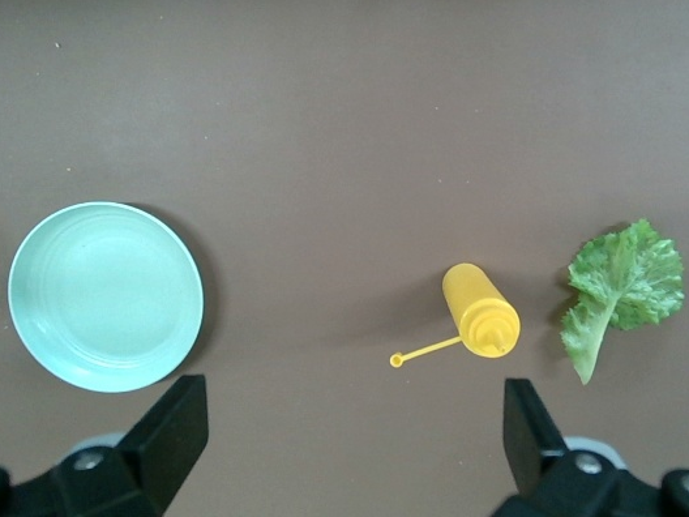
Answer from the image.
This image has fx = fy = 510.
Operator: Explaining to a person looking back at the camera: is the green lettuce leaf on their right or left relative to the yellow squeeze bottle located at x=487, y=321?
1: left
2: right
Robot: 1
Operator: If the gripper swept sideways toward the green lettuce leaf, which of its sides, left or right, would the gripper reach first, as seen from the camera?
1: right
2: left
Robot: 2
Operator: If the yellow squeeze bottle located at x=487, y=321 were pushed a little toward the right edge of the frame, would it get farther from the centre?
1: yes
2: no
Robot: 1
